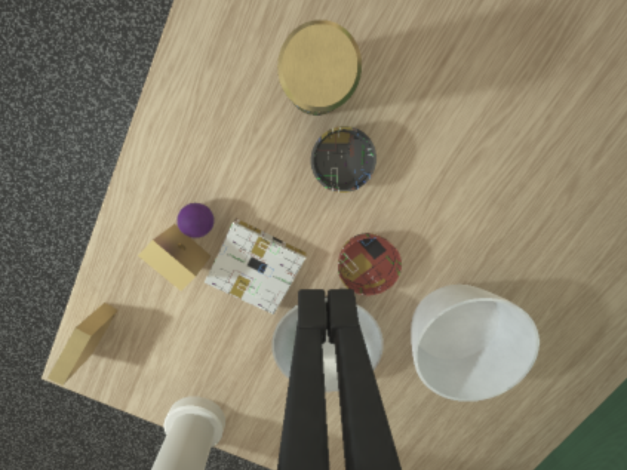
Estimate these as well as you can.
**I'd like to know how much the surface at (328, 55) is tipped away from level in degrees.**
0°

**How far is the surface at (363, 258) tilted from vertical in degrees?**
90°

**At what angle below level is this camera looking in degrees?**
71°

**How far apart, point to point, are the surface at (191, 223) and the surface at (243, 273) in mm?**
92 mm

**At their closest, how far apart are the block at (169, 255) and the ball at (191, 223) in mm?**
12 mm

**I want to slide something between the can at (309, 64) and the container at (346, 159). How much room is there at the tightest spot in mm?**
17 mm

